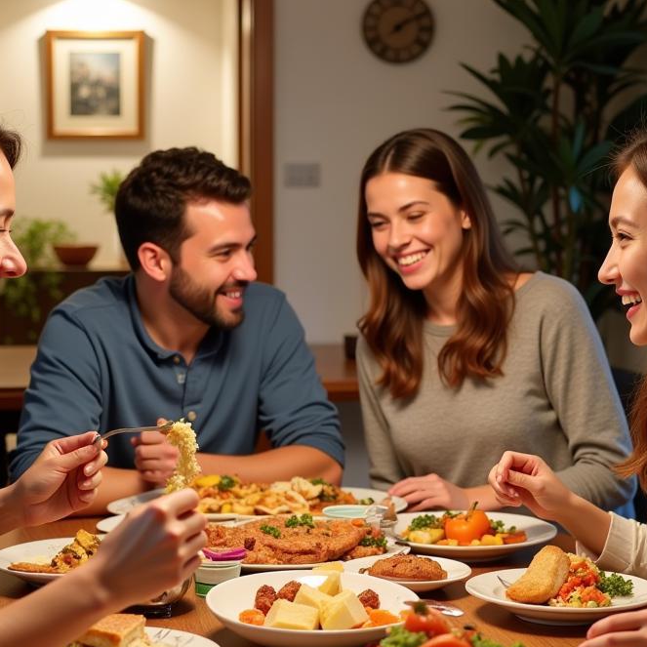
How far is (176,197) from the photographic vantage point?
10.3ft

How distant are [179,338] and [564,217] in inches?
126

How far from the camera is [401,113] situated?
19.4ft

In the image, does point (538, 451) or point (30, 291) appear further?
point (30, 291)

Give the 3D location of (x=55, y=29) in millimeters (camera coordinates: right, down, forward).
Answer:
(-1895, -2073, 9127)

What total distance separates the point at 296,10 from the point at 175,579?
187 inches

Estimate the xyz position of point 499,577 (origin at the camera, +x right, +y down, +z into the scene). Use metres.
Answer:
(0.26, 0.38, 1.92)

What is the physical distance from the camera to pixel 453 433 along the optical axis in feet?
9.77

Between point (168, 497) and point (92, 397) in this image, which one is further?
point (92, 397)

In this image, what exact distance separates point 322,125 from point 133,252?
111 inches

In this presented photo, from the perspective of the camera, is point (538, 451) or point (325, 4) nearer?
point (538, 451)

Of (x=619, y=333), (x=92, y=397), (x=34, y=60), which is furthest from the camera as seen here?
(x=34, y=60)

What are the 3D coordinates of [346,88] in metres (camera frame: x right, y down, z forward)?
(0.10, -1.06, 5.88)

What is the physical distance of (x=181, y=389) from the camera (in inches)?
121

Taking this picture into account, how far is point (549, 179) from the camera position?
535cm

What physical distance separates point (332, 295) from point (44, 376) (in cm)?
313

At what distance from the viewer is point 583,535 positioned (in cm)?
212

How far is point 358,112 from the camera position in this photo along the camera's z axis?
5880 millimetres

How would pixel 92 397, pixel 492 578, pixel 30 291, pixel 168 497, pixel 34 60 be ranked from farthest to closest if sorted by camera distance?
1. pixel 34 60
2. pixel 30 291
3. pixel 92 397
4. pixel 492 578
5. pixel 168 497

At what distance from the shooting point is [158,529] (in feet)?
4.39

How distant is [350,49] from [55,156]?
4.01 m

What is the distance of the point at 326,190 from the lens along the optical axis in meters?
5.90

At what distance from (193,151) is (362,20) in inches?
110
